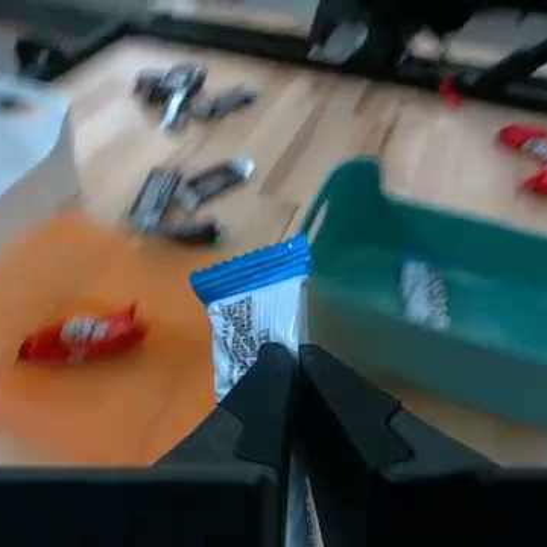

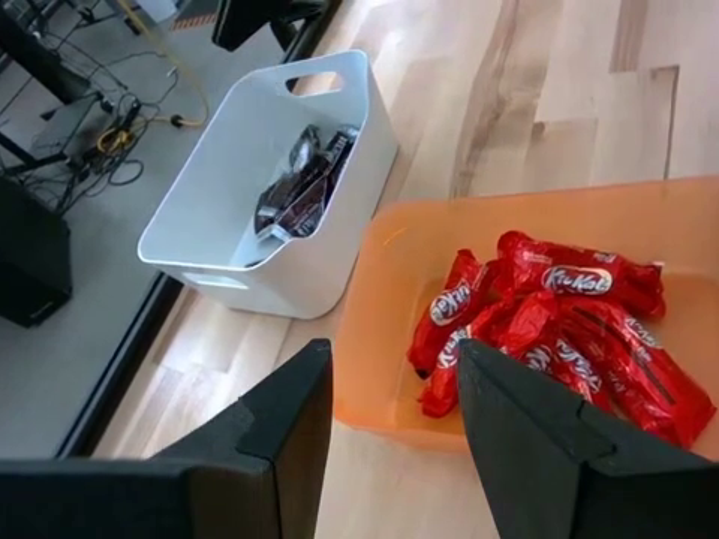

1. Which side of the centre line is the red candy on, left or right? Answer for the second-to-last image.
left
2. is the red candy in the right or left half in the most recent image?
right
